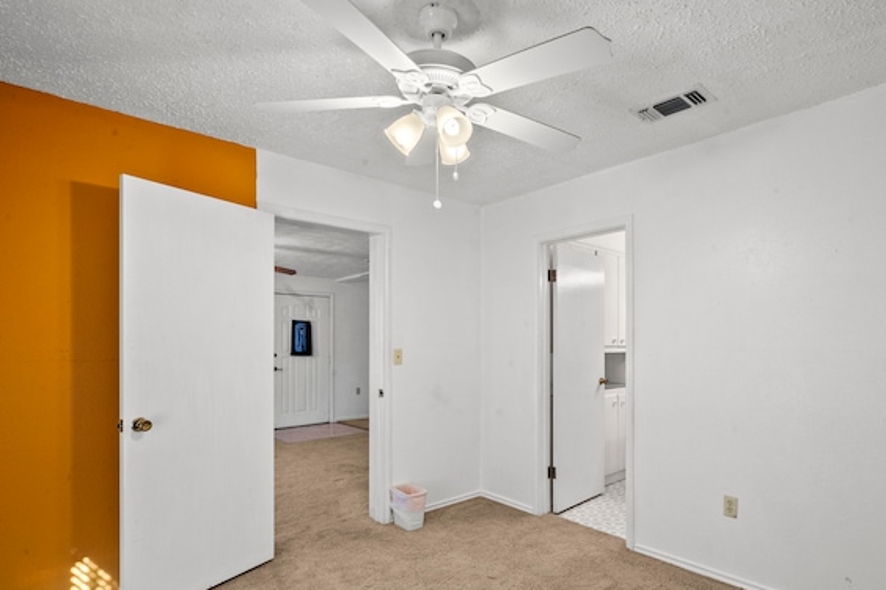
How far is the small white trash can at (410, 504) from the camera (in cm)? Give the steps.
Edge pixels: (409, 483), (409, 531)
True size ≈ 31.5 cm
Size in the image = 531 - 483 = 48 px
Focal length ≈ 500 px
Depth = focal length * true size / size in the image = 500 * 31.5 / 48 = 328.1 cm
